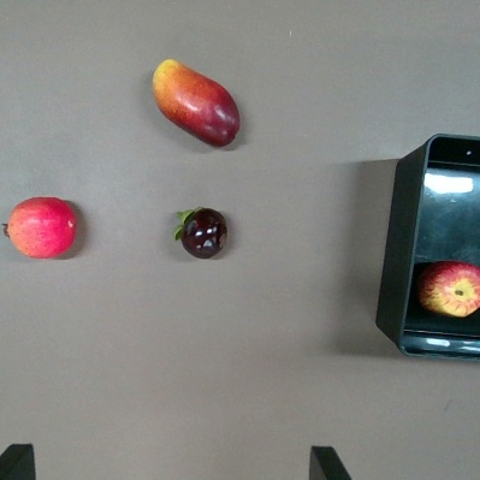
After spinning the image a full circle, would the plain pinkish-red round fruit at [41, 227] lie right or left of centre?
left
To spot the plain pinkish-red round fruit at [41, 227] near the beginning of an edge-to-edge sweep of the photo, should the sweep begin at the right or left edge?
left
